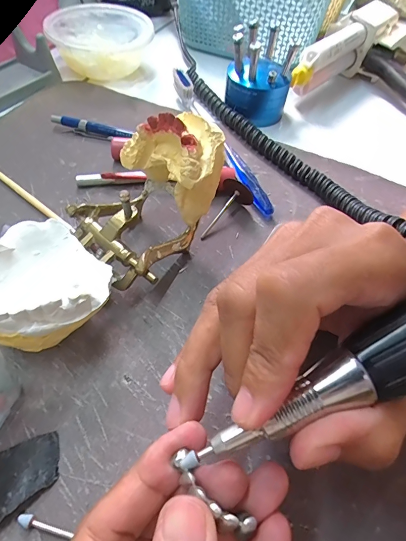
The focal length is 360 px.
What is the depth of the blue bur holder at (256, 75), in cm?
32.4
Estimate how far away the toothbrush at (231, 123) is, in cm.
30.1
